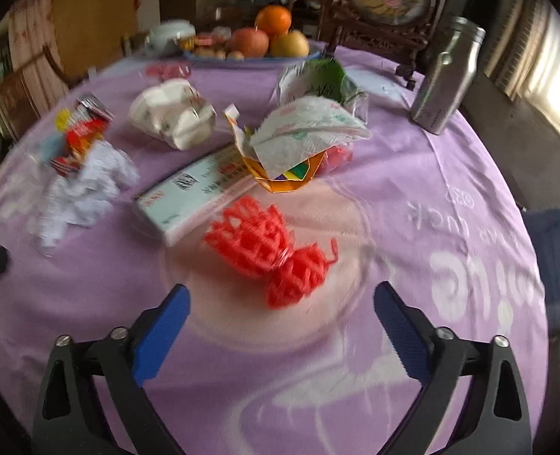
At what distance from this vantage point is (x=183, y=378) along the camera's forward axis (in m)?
0.11

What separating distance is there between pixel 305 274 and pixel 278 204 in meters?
0.07

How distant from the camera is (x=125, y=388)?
0.04 meters

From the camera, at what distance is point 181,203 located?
0.14 m

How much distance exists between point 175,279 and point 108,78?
554 mm

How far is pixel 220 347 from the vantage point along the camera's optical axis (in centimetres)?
12.1

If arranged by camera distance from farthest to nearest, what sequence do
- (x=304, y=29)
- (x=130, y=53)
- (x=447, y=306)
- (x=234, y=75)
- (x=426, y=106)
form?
(x=304, y=29), (x=130, y=53), (x=234, y=75), (x=426, y=106), (x=447, y=306)

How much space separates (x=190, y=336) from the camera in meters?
0.12

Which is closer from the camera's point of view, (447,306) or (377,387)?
(377,387)

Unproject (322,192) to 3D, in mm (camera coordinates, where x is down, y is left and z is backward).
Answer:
(-30, -36, -192)

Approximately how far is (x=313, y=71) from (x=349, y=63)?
1.169 feet

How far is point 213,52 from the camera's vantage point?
346 millimetres

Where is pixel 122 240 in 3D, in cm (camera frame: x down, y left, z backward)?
(1.1, 12.4, -15.0)

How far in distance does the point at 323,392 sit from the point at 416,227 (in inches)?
6.09

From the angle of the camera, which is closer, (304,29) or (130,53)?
(130,53)

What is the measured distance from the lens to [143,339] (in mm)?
66

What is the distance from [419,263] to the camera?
16.1 centimetres

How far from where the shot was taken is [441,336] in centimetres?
6.2

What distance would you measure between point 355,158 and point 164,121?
201 millimetres

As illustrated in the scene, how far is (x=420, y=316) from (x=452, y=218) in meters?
0.17

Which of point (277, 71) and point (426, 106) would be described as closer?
point (426, 106)

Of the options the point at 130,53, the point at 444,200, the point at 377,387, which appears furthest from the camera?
the point at 130,53

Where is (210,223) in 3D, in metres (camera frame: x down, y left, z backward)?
(-0.003, 0.051, -0.166)
